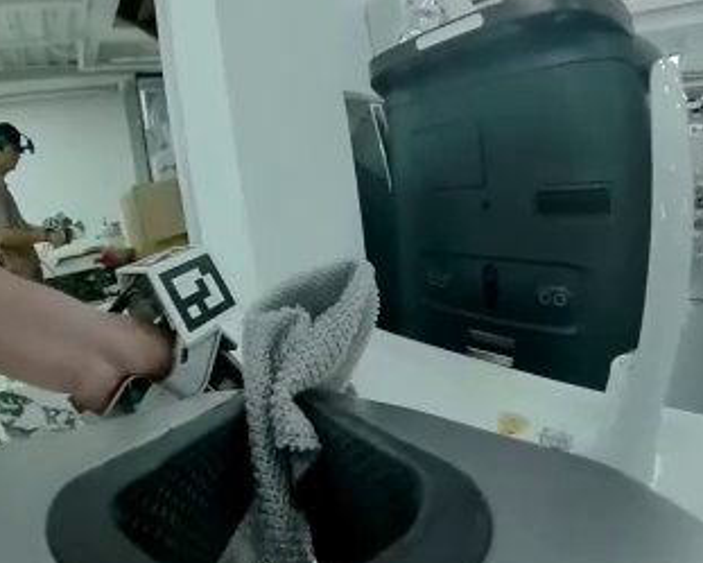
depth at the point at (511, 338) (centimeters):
65
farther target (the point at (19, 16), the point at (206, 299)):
point at (19, 16)
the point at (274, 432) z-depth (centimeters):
9
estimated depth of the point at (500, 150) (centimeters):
56
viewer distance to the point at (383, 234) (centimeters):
105
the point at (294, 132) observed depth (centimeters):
51
